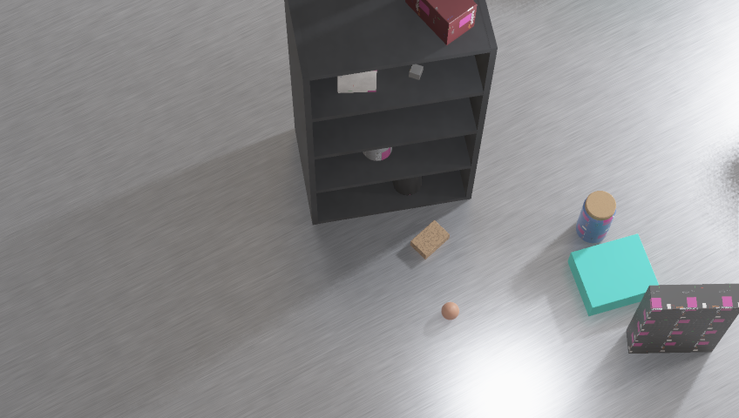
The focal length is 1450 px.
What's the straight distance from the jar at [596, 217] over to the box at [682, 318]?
0.31 m
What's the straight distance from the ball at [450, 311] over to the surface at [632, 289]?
0.40 m
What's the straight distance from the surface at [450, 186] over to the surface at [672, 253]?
0.52 m
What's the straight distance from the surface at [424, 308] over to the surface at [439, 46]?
0.73 m
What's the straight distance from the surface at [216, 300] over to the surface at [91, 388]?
0.33 m
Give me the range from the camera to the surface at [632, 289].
3.18 m
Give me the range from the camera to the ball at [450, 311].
3.18 m
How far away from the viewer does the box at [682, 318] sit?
2.98 m
